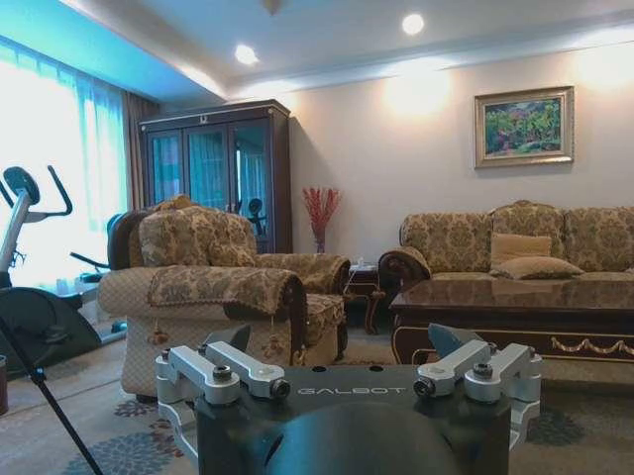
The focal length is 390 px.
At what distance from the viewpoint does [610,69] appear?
3.217m

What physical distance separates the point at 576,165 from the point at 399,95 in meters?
1.652

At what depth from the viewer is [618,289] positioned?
182.1 centimetres

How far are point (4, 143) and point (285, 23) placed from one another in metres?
2.404

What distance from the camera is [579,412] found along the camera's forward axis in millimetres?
1707

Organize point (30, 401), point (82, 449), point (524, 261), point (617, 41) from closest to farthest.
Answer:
point (82, 449)
point (30, 401)
point (524, 261)
point (617, 41)

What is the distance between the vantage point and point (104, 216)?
3.818 metres

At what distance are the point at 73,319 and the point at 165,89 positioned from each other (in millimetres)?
2437

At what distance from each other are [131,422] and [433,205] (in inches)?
115.47

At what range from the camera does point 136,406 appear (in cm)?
186.8

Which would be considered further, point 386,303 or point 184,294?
point 386,303

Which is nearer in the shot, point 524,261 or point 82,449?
point 82,449

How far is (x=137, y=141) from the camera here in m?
4.093

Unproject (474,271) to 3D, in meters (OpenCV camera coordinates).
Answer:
(1.254, 0.226, 3.215)

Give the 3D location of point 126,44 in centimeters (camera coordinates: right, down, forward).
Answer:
(-148.8, -152.8, 294.3)

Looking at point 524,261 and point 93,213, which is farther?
point 93,213

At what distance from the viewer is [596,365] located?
7.365ft

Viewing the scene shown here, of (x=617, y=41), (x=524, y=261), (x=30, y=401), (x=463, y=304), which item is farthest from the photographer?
(x=617, y=41)

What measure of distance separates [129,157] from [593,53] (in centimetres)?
437.6

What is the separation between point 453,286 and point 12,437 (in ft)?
7.038

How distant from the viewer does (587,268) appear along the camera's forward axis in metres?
2.974

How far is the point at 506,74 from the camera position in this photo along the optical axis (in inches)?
135.38

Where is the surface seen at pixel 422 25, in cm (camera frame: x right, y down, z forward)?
(84.6, -184.0, 325.7)
